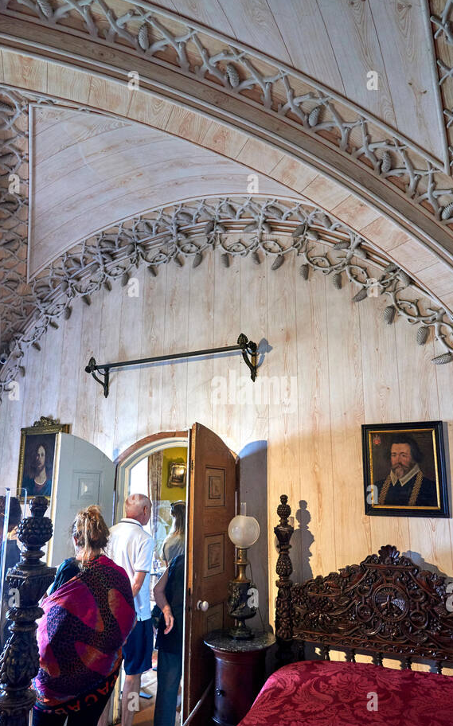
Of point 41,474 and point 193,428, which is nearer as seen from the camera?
point 193,428

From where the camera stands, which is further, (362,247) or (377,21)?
(362,247)

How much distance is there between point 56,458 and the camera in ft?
13.3

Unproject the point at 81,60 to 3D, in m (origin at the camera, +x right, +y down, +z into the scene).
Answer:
(-0.77, -1.59, 2.66)

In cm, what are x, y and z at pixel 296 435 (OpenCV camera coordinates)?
(62, 66, 368)

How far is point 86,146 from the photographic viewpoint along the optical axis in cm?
401

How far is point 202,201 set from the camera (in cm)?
442

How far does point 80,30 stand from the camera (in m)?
2.70

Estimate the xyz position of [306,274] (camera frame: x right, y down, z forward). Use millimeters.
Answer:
(750, -772, 4048)

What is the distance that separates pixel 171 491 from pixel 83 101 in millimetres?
5481

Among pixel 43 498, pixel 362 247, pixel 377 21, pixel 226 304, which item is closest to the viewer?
pixel 43 498

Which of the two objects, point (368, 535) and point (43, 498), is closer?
point (43, 498)

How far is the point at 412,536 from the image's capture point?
2989 millimetres

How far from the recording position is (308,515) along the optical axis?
3415 mm

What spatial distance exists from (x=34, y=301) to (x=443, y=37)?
15.8ft

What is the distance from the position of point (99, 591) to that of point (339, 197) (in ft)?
9.33

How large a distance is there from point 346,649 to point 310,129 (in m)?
3.46

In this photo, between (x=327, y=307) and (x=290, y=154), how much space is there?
1.44 m

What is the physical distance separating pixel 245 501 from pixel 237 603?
89 cm

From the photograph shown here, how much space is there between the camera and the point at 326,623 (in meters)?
2.88

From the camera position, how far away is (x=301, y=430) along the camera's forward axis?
12.0 feet

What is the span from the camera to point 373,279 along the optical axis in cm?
368

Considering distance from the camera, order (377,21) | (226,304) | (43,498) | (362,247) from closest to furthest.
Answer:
1. (43,498)
2. (377,21)
3. (362,247)
4. (226,304)
